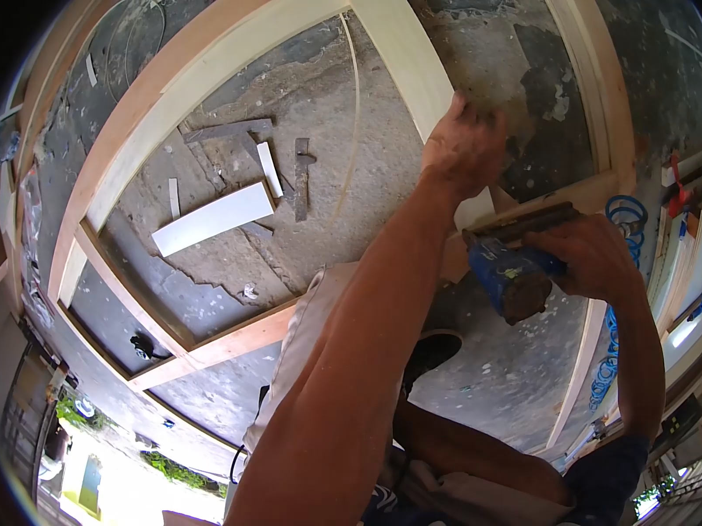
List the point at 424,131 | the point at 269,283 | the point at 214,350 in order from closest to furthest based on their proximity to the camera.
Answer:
the point at 424,131
the point at 269,283
the point at 214,350

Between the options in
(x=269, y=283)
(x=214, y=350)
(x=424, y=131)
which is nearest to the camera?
(x=424, y=131)

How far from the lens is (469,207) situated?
33.3 centimetres

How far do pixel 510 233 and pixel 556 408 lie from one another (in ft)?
3.44

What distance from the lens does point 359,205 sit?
0.38 metres

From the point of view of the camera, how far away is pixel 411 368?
0.47m

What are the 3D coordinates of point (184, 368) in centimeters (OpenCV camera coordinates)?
(-43.7, 26.0, 56.5)

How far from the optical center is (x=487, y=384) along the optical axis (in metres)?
0.63

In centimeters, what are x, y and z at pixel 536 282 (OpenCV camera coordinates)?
(16.9, 1.6, 20.7)

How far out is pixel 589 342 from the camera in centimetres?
51.8

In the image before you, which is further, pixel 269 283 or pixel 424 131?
pixel 269 283

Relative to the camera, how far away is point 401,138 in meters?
0.33

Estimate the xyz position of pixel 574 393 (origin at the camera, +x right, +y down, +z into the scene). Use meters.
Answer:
(0.848, 0.497, 0.687)

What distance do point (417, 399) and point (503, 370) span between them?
248 millimetres

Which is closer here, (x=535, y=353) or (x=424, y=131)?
(x=424, y=131)

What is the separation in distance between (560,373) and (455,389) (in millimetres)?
392

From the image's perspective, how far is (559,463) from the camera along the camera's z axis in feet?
4.95

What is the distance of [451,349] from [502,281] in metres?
0.32

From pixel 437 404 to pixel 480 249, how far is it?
1.977 feet

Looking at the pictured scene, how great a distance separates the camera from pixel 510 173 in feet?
1.12

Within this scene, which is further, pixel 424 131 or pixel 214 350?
pixel 214 350

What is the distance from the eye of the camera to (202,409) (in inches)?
30.34

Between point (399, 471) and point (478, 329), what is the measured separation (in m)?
0.34
